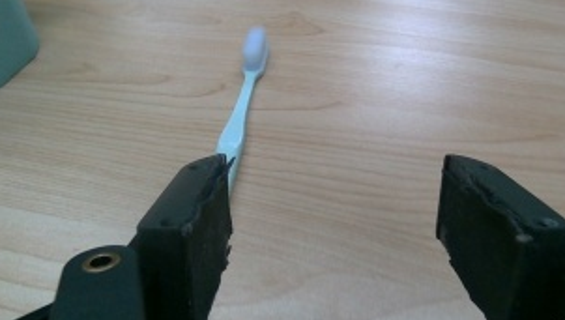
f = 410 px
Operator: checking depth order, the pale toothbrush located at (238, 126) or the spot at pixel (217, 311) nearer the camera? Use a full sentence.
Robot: Checking the pale toothbrush located at (238, 126) against the spot at pixel (217, 311), the one with less depth is the spot at pixel (217, 311).
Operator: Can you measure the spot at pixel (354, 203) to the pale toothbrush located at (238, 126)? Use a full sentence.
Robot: The estimated distance from the pale toothbrush located at (238, 126) to the spot at pixel (354, 203) is 7.0 centimetres.
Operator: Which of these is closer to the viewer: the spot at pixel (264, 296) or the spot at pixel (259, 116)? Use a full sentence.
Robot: Comparing the spot at pixel (264, 296) and the spot at pixel (259, 116), the smaller distance from the camera belongs to the spot at pixel (264, 296).
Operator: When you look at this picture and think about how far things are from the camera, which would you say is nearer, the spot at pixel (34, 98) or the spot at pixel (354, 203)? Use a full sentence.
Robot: Comparing the spot at pixel (34, 98) and the spot at pixel (354, 203), the smaller distance from the camera belongs to the spot at pixel (354, 203).
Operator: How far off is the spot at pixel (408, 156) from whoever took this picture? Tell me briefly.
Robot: The depth of the spot at pixel (408, 156) is 19.7 centimetres.
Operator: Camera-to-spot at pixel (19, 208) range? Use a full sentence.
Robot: The estimated depth of the spot at pixel (19, 208) from the camera is 18.5 centimetres.
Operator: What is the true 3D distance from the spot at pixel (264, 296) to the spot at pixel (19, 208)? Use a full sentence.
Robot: Between the spot at pixel (264, 296) and the spot at pixel (19, 208), the distance is 11.8 centimetres.
